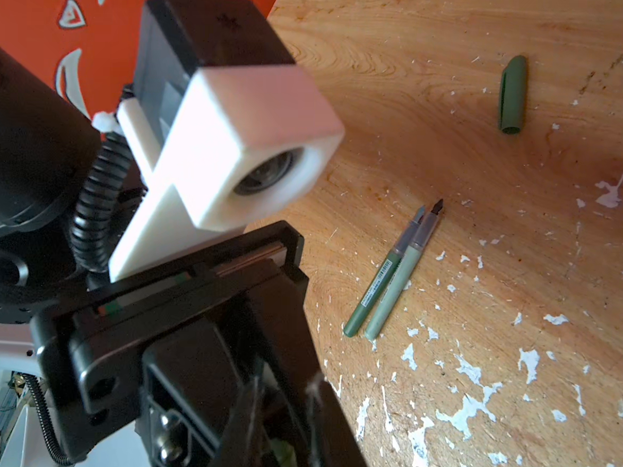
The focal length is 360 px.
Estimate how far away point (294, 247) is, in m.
0.150
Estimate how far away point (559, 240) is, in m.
0.231
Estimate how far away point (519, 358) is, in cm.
22.7
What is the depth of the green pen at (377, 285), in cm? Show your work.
Actual span ≈ 12.4 cm
Edge pixels: (347, 336), (424, 206)
Span in pixels = sqrt((424 - 347)^2 + (336 - 206)^2) = 151 px
Distance from the camera = focal length * actual span / span in pixels = 360 * 12.4 / 151 = 29.6 cm
